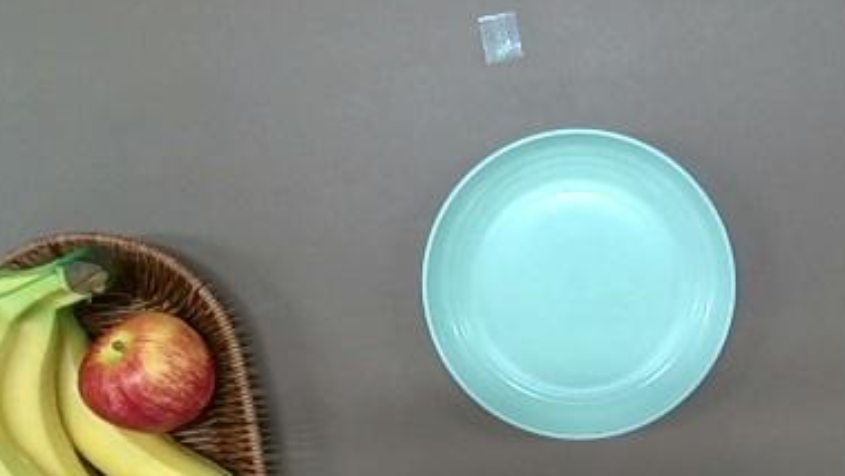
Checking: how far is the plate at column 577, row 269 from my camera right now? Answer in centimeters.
about 56.7 centimeters
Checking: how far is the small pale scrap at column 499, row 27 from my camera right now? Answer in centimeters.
about 56.0 centimeters
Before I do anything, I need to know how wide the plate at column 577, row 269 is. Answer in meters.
about 0.197 meters
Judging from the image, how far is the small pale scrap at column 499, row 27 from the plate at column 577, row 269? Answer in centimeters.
about 16.4 centimeters
